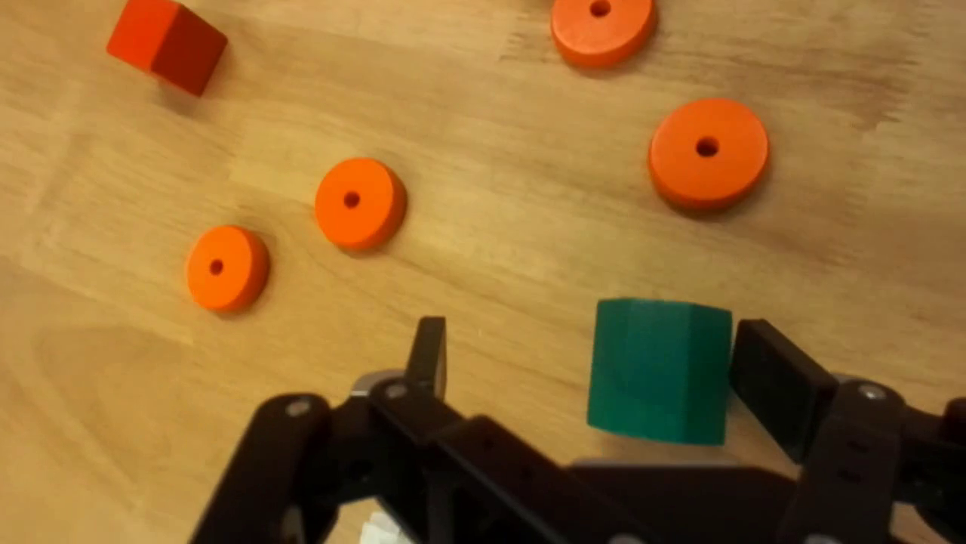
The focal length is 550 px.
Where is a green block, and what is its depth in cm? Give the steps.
Pixel: (662, 338)
Opposite edges: (654, 439), (667, 301)
Span in the image = √((667 − 654)² + (439 − 301)²) = 139 px
Actual span ≈ 3.7 cm
Distance = focal length × actual span ÷ span in the image = 550 × 3.7 ÷ 139 = 14.6 cm
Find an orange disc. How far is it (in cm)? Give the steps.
Pixel: (709, 144)
Opposite edges: (708, 99), (708, 209)
Span in the image = 209 − 99 = 110 px
Actual span ≈ 3.7 cm
Distance = focal length × actual span ÷ span in the image = 550 × 3.7 ÷ 110 = 18.5 cm
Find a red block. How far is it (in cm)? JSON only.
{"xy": [166, 42], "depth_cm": 24.2}
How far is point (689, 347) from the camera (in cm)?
15.0
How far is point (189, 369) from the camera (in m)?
0.244
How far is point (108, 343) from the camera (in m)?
0.262
